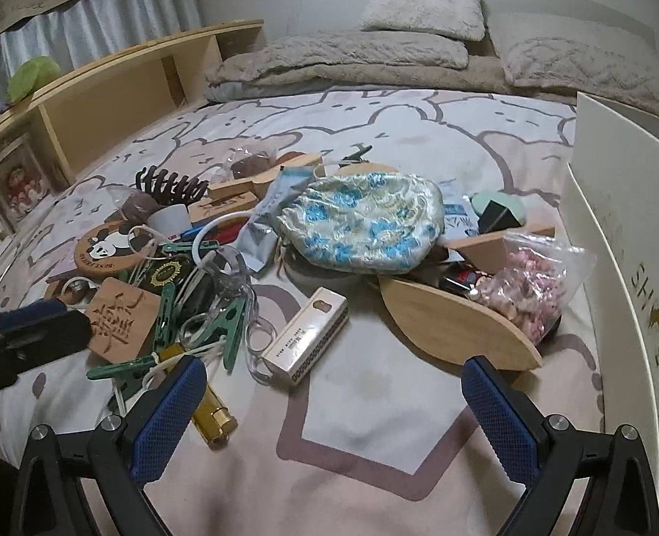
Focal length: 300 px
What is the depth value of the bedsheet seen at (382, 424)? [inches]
The bedsheet seen at (382, 424) sits about 5.0 inches away.
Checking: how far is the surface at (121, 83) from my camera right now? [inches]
Its depth is about 29.2 inches.
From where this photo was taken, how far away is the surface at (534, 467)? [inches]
The surface at (534, 467) sits about 2.0 inches away.
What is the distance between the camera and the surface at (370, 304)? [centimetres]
It's about 18.4 centimetres away.
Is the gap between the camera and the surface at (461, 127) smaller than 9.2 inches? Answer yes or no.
No.
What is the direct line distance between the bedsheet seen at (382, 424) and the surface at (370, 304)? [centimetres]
My estimate is 7.7 centimetres.
